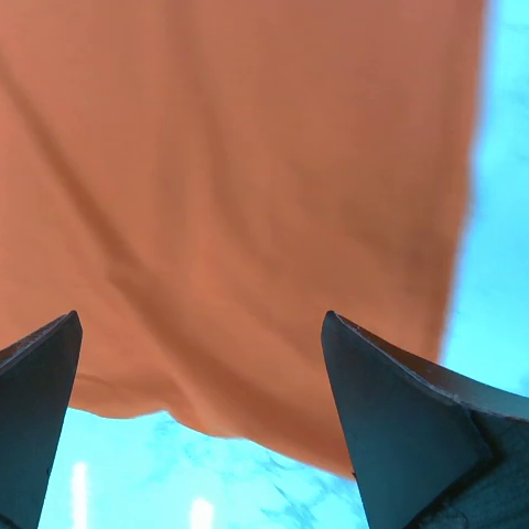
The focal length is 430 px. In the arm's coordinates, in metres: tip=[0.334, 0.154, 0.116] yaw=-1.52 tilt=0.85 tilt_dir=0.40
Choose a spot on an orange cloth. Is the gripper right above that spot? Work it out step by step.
Orange cloth: at (201, 175)
Where the gripper would land: (266, 288)
Gap right in the picture ≈ -0.038 m
Gap up in the picture ≈ 0.065 m
Picture right, in the arm's axes = (cos(yaw), sin(yaw)) = (cos(-1.52), sin(-1.52)) = (0.051, -0.999)
Picture up, in the arm's axes = (-sin(yaw), cos(yaw)) = (0.999, 0.051)
Move = gap right × picture right + gap up × picture up = -0.038 × (0.051, -0.999) + 0.065 × (0.999, 0.051) = (0.063, 0.041) m
Target = tip + move = (0.334, 0.154) + (0.063, 0.041) = (0.397, 0.195) m
Length of the move = √(0.063² + 0.041²) = 0.075 m
Lined up (within 0.02 m)? 0.075 ≥ 0.02, so no
